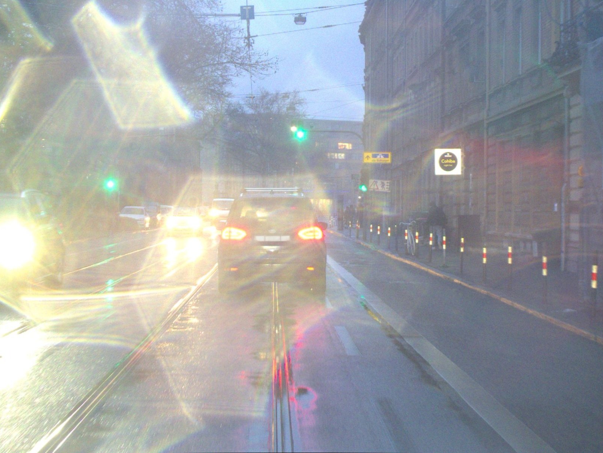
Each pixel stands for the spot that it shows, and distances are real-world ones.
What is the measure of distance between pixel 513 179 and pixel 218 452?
3187cm

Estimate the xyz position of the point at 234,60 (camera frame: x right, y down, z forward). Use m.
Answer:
(-1.47, -3.59, 28.20)

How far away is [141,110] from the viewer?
28.1m

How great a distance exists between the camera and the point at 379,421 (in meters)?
9.29

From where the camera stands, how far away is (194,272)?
2089 cm

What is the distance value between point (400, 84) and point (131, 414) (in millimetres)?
53189

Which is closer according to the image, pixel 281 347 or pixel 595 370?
pixel 595 370

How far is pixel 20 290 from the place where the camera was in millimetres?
19387

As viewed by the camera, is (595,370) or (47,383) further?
(595,370)

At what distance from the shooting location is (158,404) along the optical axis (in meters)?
9.74

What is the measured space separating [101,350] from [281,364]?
7823 millimetres

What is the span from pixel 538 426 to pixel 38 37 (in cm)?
3247

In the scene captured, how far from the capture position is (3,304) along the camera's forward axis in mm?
19016

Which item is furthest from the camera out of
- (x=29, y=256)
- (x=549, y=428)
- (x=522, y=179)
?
(x=522, y=179)

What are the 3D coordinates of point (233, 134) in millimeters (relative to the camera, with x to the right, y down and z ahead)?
(-1503, -2003, 28327)

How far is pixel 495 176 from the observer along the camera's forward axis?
43.4 m

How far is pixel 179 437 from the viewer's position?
8.42 metres

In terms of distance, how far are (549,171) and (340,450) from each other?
2672cm

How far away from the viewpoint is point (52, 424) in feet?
29.0

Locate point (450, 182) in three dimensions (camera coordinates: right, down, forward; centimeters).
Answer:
(612, -180, 5297)

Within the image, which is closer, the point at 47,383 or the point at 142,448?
the point at 142,448

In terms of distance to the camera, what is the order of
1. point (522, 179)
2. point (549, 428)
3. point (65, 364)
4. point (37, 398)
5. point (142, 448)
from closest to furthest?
point (142, 448) < point (549, 428) < point (37, 398) < point (65, 364) < point (522, 179)

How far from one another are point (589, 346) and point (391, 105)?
160 ft
